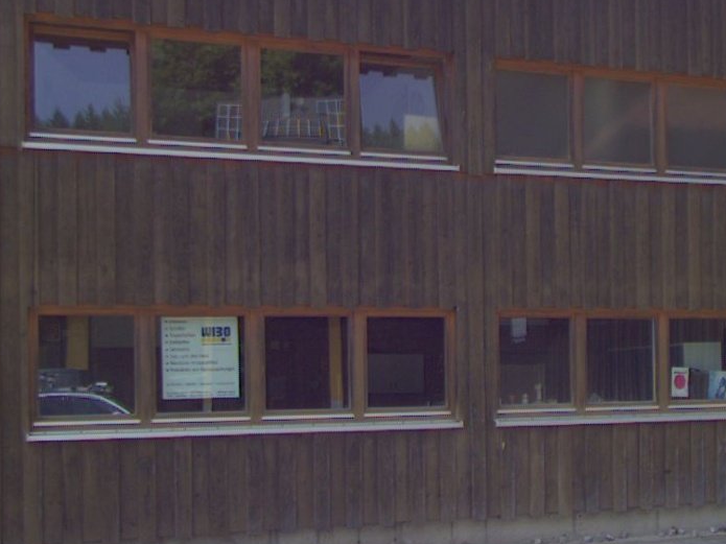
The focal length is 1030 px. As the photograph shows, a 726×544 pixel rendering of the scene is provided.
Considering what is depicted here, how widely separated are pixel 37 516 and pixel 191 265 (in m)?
2.47

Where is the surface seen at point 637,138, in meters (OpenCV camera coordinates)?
(2.88, -1.33, 10.90)

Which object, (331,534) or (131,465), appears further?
(331,534)

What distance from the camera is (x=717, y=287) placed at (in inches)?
435

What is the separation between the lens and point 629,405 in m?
10.6

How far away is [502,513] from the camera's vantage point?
10.1 metres

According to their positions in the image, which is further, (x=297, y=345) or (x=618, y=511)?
(x=297, y=345)

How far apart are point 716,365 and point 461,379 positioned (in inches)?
123

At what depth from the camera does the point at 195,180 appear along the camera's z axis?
365 inches

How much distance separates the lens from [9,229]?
28.9 ft

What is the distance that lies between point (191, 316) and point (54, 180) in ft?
5.43

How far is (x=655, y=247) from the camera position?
1080 centimetres

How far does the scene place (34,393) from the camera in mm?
8860

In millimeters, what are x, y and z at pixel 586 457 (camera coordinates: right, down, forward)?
(2287, 1826, 10358)

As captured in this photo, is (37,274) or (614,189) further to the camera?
(614,189)

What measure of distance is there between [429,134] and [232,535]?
4.19 metres

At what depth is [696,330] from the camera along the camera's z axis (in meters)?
13.4

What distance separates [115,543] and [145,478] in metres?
0.62

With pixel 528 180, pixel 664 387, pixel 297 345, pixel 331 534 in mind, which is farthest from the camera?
pixel 297 345

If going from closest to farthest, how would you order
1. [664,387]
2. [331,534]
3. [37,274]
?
[37,274] < [331,534] < [664,387]

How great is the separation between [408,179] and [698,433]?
4.13m

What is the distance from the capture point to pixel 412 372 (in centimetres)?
1444

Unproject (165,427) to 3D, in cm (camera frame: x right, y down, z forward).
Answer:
(-175, 133, 903)
